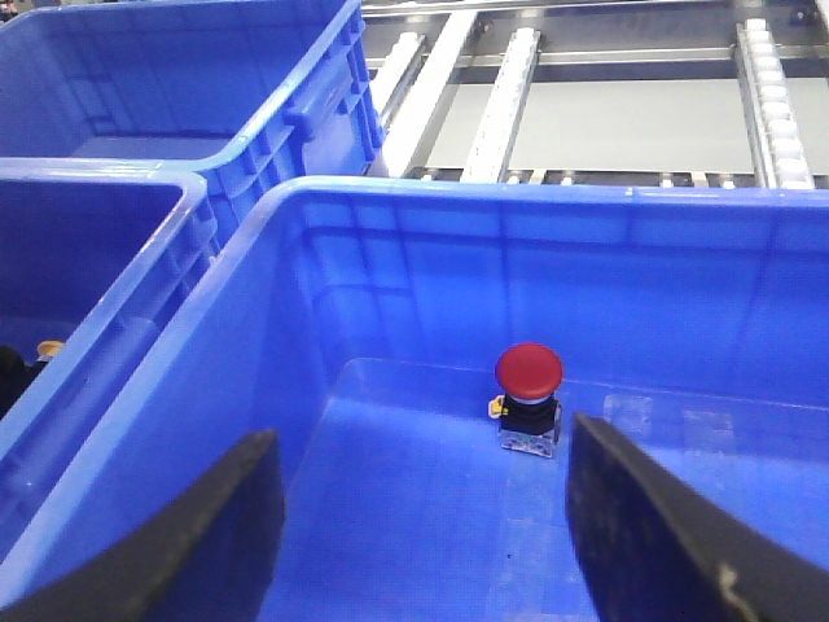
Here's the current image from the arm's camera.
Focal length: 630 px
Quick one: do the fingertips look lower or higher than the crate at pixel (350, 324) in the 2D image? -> lower
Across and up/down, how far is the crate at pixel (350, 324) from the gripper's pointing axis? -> left by 4.5 centimeters, down by 10.6 centimeters
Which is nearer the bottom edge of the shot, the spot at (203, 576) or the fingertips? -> the spot at (203, 576)
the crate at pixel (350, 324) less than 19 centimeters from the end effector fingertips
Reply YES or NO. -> NO
